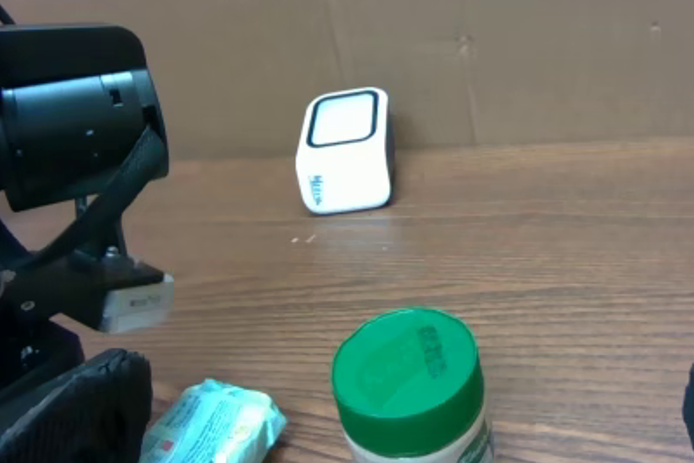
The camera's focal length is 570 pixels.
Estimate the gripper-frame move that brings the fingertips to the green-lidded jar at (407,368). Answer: 0.006 m to the left, then 0.104 m down, then 0.113 m forward
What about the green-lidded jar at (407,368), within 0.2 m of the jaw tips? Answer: Yes
